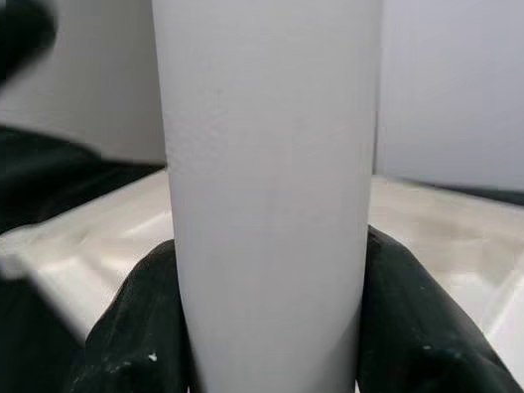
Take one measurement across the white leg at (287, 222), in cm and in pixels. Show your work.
True size ≈ 3.2 cm
Opposite edges: (173, 222), (367, 222)
Apparent size = 367 - 173 = 194 px
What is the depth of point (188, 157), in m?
0.063
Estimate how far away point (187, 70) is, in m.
0.060
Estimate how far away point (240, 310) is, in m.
0.063
